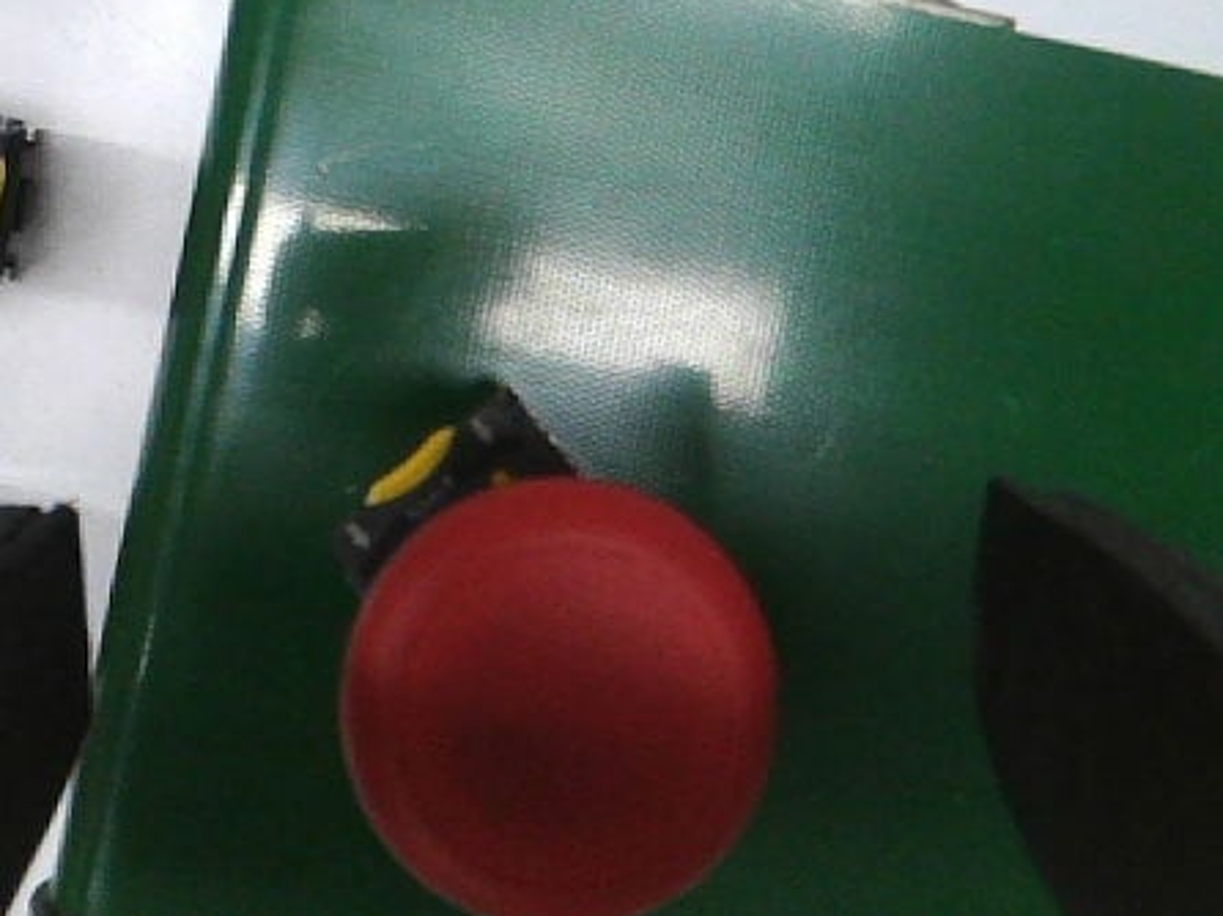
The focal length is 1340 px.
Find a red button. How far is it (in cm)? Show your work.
Location: (558, 703)
Edge pixels: (409, 869), (665, 502)
Apparent size = sqrt((665 - 409)^2 + (869 - 502)^2) = 447 px
Real size: about 3.9 cm
Distance = focal length * real size / apparent size = 1340 * 3.9 / 447 = 11.7 cm
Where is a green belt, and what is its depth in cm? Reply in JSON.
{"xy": [969, 314], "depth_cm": 19.6}
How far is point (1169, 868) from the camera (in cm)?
8.4
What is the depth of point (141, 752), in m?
0.19
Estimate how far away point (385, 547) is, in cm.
17.2
